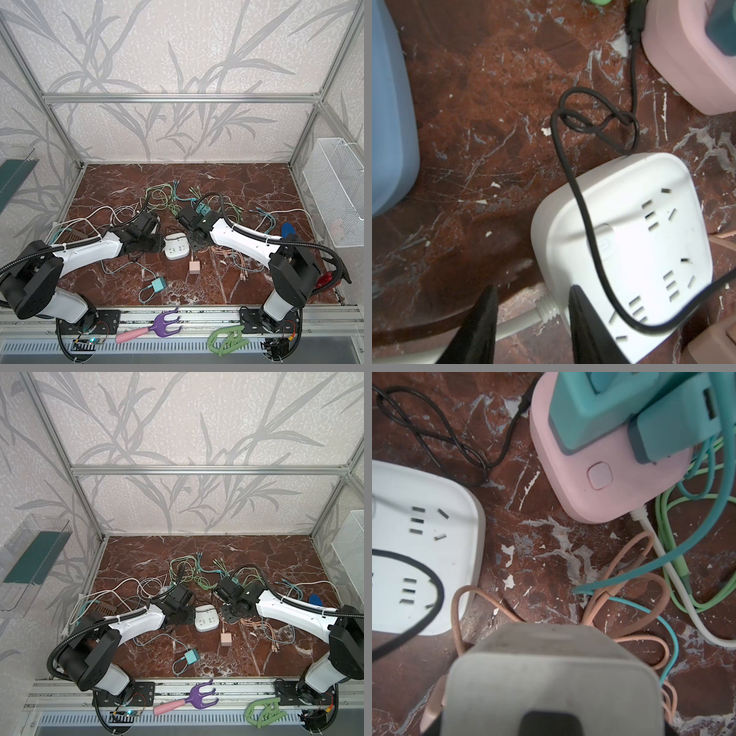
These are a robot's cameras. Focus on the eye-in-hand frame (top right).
**Question:** Is it the case that point (x=698, y=313) lies farther from the camera than the pink socket @ (x=709, y=63)? Return JSON.
**Answer:** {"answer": true}

**Question:** Which is nearer to us in this shot, point (x=712, y=332) or point (x=595, y=290)? Return JSON.
**Answer:** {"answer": "point (x=595, y=290)"}

**Question:** Point (x=455, y=177) closer than point (x=372, y=116)? Return JSON.
**Answer:** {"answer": false}

**Question:** Along the viewing direction, how far away is point (x=622, y=133)? (Unit: mm) Roughly is fine. Return JSON.
**Answer:** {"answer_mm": 143}

